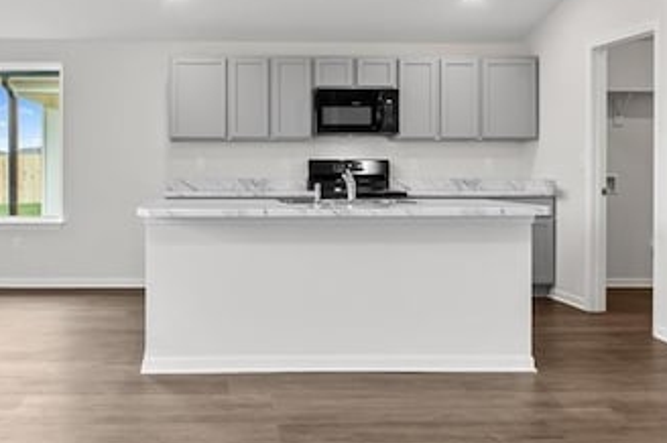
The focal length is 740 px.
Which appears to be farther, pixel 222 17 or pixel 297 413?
pixel 222 17

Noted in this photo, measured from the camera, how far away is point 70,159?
673cm

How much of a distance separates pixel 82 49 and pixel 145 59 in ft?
2.00

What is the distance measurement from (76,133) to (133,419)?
415cm

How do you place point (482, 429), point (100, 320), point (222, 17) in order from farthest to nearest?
point (222, 17) → point (100, 320) → point (482, 429)

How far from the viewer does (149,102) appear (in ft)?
22.3

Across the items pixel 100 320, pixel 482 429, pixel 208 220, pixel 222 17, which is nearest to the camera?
pixel 482 429

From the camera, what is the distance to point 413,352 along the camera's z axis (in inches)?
169

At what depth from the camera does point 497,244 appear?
4.32m

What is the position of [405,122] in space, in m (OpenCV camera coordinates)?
(0.65, -0.92, 6.97)

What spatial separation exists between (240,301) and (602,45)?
368 centimetres

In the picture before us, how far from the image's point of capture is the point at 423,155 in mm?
7265

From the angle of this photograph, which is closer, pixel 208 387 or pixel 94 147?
pixel 208 387

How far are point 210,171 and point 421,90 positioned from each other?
2115 millimetres

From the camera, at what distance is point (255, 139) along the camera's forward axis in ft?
22.1

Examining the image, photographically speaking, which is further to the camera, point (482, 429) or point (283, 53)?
point (283, 53)

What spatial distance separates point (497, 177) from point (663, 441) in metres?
4.28

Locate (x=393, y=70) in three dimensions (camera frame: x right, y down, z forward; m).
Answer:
(0.54, -1.40, 6.89)

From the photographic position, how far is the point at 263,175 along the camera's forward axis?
23.1ft

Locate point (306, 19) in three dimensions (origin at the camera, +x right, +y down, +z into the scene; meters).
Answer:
(-0.25, -1.82, 6.57)

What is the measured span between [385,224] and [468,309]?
673 millimetres

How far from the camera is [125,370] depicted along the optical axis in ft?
13.3

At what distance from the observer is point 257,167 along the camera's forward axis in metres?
7.01
